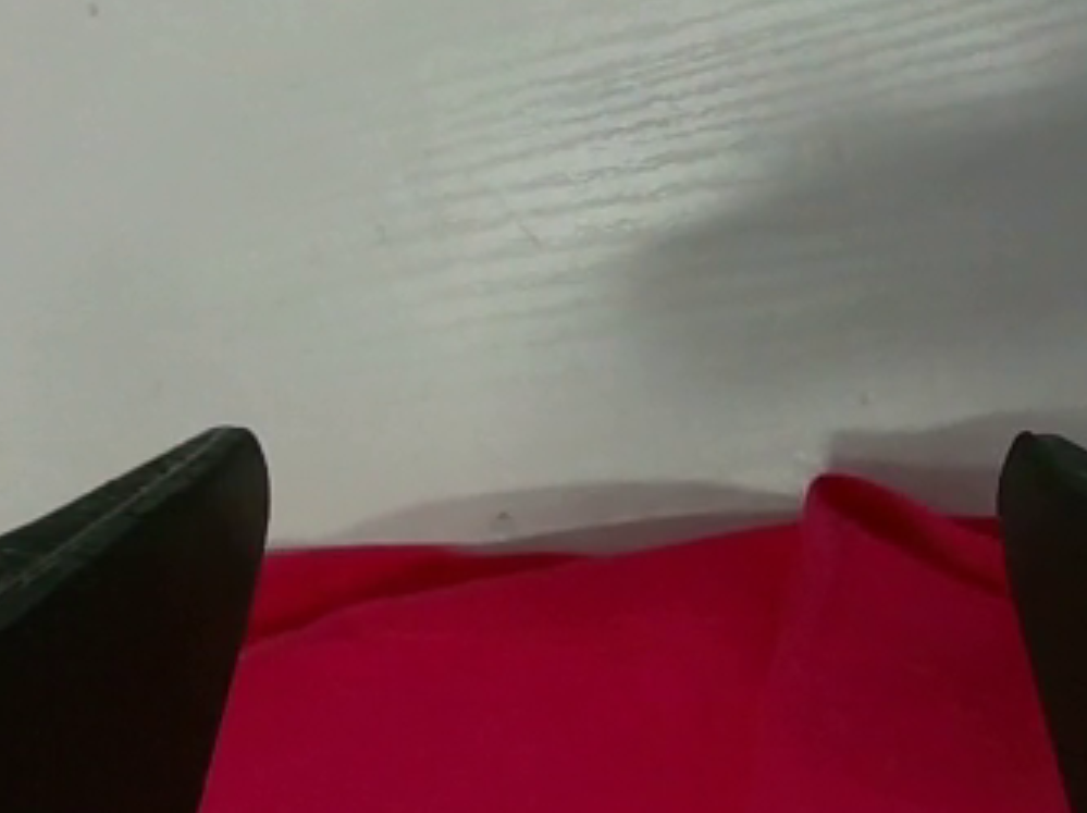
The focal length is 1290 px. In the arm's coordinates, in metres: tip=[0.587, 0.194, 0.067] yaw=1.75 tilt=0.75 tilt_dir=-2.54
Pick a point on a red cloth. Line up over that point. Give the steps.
Red cloth: pixel (693, 804)
Going straight down, the gripper lands at: (735, 340)
Error right in the image ≈ -0.004 m
Error up in the image ≈ -0.078 m
Image right, in the arm's axes = (cos(yaw), sin(yaw)) = (cos(1.75), sin(1.75)) = (-0.178, 0.984)
Image up, in the arm's axes = (-sin(yaw), cos(yaw)) = (-0.984, -0.178)
Move = error right · image right + error up · image up = -0.004 · (-0.178, 0.984) + (-0.078) · (-0.984, -0.178) = (0.077, 0.010) m
Target = tip + move = (0.587, 0.194) + (0.077, 0.010) = (0.664, 0.204) m
Length of the move = √(0.077² + 0.010²) = 0.078 m
Lined up before moving (within 0.02 m)? 0.078 ≥ 0.02, so no
